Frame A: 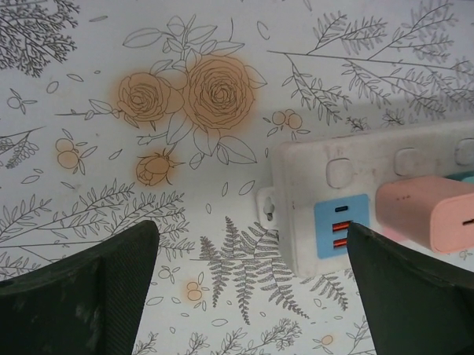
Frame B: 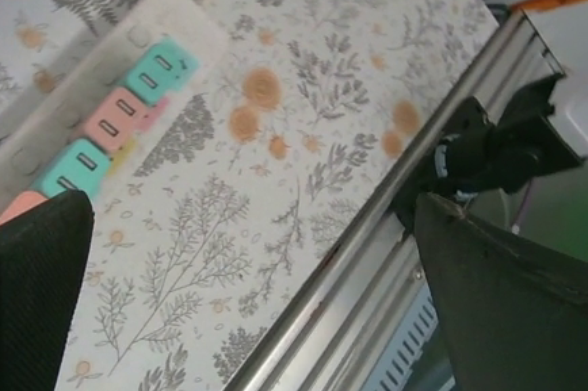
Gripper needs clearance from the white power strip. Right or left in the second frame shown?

right

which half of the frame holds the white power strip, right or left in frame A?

right

